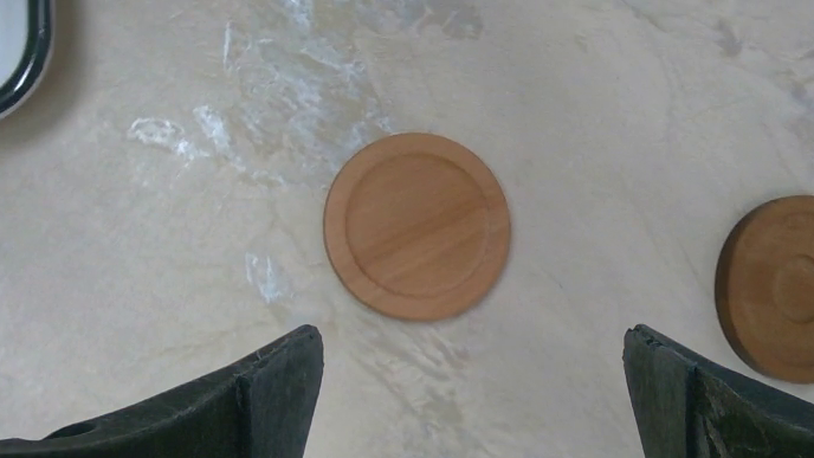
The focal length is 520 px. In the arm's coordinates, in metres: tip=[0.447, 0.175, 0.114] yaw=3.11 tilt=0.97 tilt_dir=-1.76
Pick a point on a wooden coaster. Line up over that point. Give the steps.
Wooden coaster: at (798, 271)
Where the gripper would land: (426, 325)
Offset right in the image ≈ 0.217 m
Offset up in the image ≈ 0.030 m
Image right, in the arm's axes = (cos(yaw), sin(yaw)) = (cos(3.11), sin(3.11)) = (-1.000, 0.032)
Image up, in the arm's axes = (-sin(yaw), cos(yaw)) = (-0.032, -1.000)
Move = offset right · image right + offset up · image up = 0.217 · (-1.000, 0.032) + 0.030 · (-0.032, -1.000) = (-0.218, -0.023) m
Target = tip + move = (0.447, 0.175) + (-0.218, -0.023) = (0.229, 0.152) m
Distance to move = √((-0.218)² + (-0.023)²) = 0.219 m
Lined up to begin with (within 0.02 m)? 0.219 ≥ 0.02, so no
